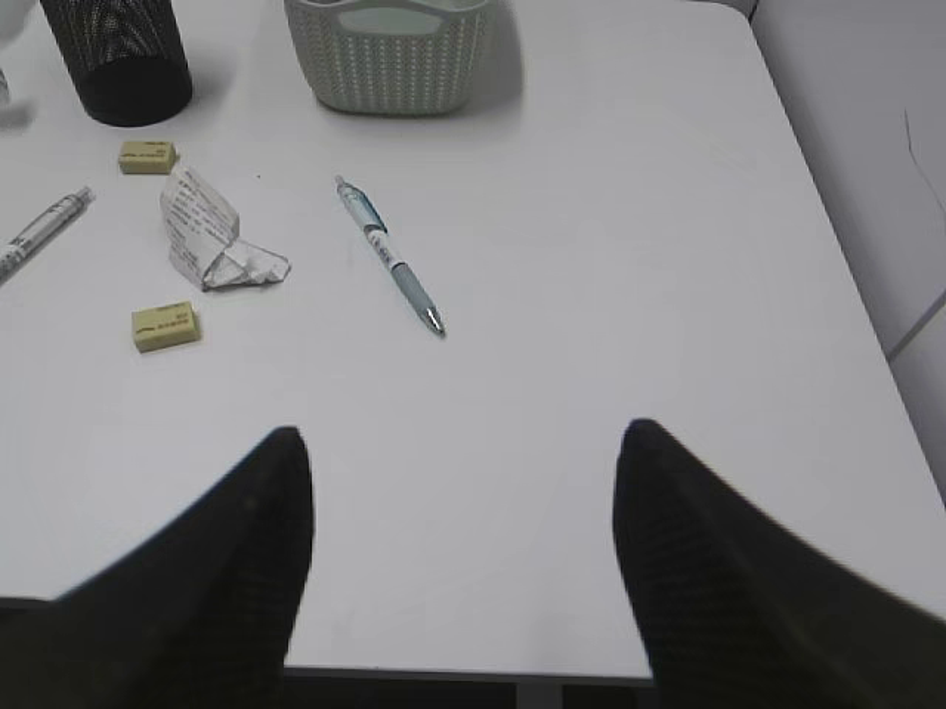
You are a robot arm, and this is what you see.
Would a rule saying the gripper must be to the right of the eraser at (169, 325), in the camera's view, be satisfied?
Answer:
Yes
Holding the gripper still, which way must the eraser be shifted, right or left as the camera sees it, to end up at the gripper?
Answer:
Right
